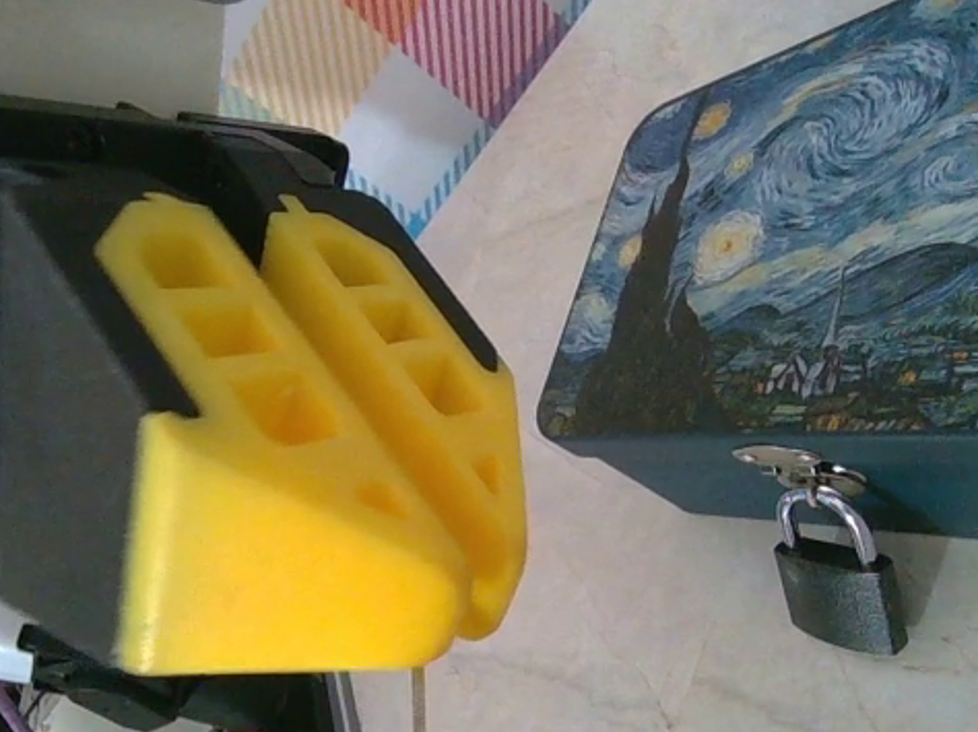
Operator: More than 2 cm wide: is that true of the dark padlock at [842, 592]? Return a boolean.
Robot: true
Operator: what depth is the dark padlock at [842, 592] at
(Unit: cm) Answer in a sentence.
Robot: The depth is 21.8 cm.
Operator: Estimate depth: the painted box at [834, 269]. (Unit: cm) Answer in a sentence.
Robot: The depth is 19.8 cm.
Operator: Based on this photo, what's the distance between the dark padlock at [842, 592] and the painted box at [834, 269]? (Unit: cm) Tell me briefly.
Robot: Best guess: 8.6 cm.
